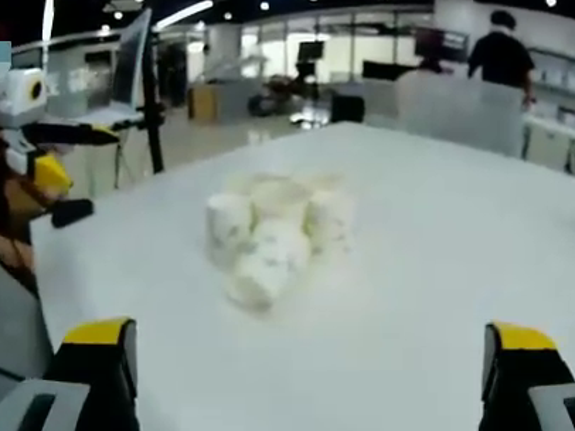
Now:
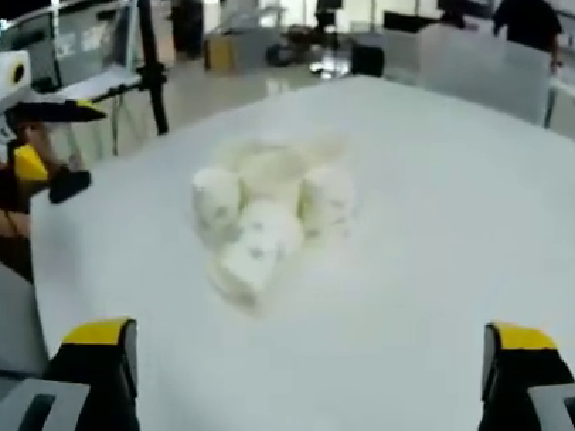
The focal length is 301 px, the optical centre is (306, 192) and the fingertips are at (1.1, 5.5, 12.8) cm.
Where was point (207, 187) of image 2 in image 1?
[222, 208]
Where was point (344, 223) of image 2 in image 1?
[345, 240]
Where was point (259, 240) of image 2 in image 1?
[274, 252]
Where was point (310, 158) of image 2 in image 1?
[311, 186]
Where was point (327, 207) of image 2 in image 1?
[331, 225]
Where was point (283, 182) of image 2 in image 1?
[290, 204]
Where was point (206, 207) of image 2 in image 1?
[220, 226]
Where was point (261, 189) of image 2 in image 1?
[271, 209]
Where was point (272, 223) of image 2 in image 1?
[283, 238]
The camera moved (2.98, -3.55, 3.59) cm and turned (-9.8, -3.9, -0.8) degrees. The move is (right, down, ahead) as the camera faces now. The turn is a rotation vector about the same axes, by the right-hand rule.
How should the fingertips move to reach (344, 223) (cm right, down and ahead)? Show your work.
In image 1: (345, 240)
Lens distortion: small
Without the rotation = (345, 240) rotated by (9.8, 3.9, 0.8) degrees = (365, 189)
Disparity in y = 189 - 223 = -34 px
Pixels from centre = 189 - 192 = -3 px
Depth = (focal length * move down - pixels from centre * move ahead) / disparity = (301 * (-3.55) - (-3) * 3.59) / (-34) = (-1068.55 - (-10.77)) / (-34) = -1057.78 / (-34) = 31.1 cm
Right of the camera ≈ 4.1 cm
Down from the camera ≈ 3.2 cm
From the fingertips = (right, down, depth) - fingertips = (4.1, 3.2, 31.1) - (1.1, 5.5, 12.8) = (3.0, -2.3, 18.3) cm
Is that point where the fingertips would close? no
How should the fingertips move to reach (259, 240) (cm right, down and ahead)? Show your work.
In image 1: (274, 252)
Lens distortion: small
Without the rotation = (274, 252) rotated by (9.8, 3.9, 0.8) degrees = (295, 199)
Disparity in y = 199 - 240 = -41 px
Pixels from centre = 199 - 192 = 7 px
Depth = (focal length * move down - pixels from centre * move ahead) / disparity = (301 * (-3.55) - 7 * 3.59) / (-41) = (-1068.55 - 25.13) / (-41) = -1093.68 / (-41) = 26.7 cm
Right of the camera = (x - centre x) * depth / focal length = (259 - 306) * 26.7 / 301 = -4.2 cm
Down from the camera = (y - centre y) * depth / focal length = (240 - 192) * 26.7 / 301 = 4.3 cm
From the fingertips = (right, down, depth) - fingertips = (-4.2, 4.3, 26.7) - (1.1, 5.5, 12.8) = (-5.3, -1.2, 13.9) cm
Is that point where the fingertips would close? no
